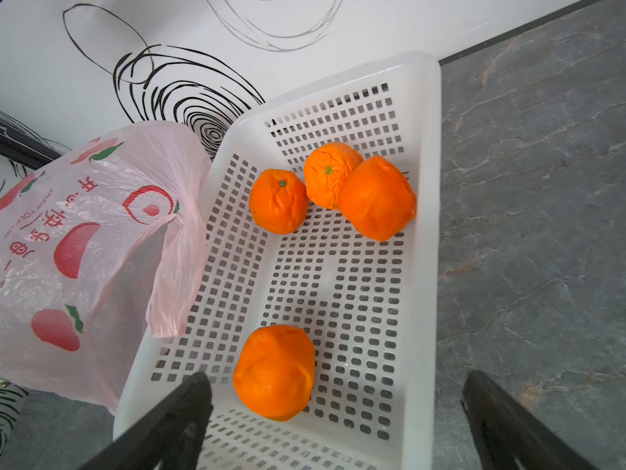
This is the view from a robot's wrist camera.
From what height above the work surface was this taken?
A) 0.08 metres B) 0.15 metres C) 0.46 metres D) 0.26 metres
D
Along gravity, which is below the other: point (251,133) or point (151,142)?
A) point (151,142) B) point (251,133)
B
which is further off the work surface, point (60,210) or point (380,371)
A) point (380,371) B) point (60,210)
B
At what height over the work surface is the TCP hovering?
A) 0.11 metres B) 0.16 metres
B
